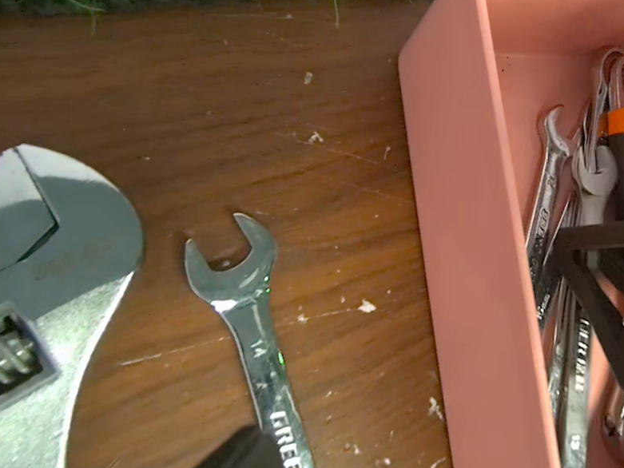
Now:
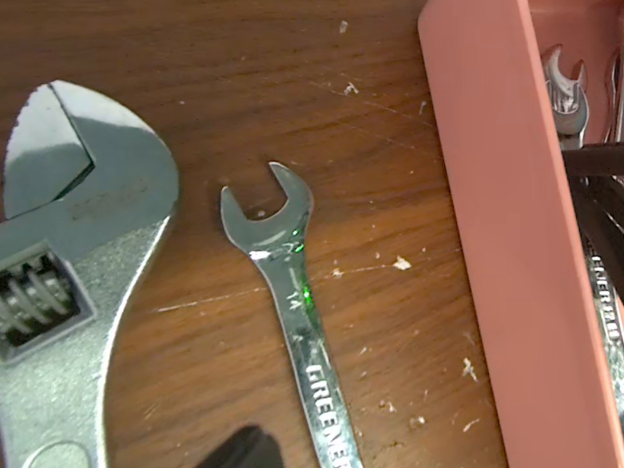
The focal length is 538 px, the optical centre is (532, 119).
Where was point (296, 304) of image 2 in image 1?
[260, 352]
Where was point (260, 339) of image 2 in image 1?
[224, 387]
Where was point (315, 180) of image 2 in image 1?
[279, 229]
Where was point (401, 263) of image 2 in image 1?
[366, 306]
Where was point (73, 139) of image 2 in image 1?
[37, 200]
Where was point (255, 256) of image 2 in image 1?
[219, 306]
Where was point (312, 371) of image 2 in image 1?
[277, 418]
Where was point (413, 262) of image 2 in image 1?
[378, 304]
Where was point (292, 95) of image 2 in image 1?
[257, 146]
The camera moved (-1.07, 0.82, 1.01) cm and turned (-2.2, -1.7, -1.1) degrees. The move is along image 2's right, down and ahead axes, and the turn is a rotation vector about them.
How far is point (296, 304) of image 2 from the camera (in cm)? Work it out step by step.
In image 1: (260, 352)
Lens distortion: small, but non-square pixels can throw off triangulation
Estimated depth ≈ 18.6 cm
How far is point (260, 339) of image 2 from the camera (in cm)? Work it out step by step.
In image 1: (224, 387)
Lens distortion: small, but non-square pixels can throw off triangulation
Estimated depth ≈ 18.0 cm
